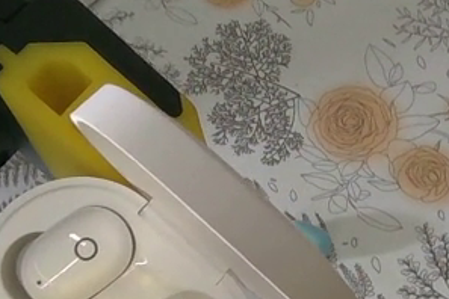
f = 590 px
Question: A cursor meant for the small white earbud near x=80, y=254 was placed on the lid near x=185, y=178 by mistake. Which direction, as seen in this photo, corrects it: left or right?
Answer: left

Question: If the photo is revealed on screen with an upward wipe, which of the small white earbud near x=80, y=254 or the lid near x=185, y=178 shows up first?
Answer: the small white earbud

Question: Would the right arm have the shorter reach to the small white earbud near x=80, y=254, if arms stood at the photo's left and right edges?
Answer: no

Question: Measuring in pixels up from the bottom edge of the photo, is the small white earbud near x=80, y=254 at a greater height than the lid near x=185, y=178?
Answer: no

